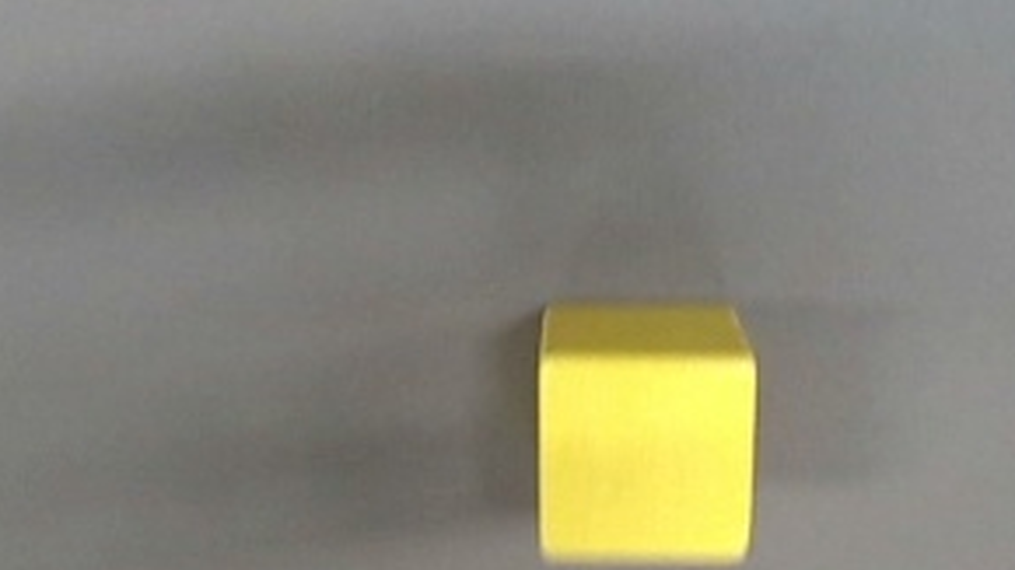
The estimated width of the yellow block is 5.0 centimetres.
From the viewpoint of this photo, the yellow block is 31.6 centimetres away.
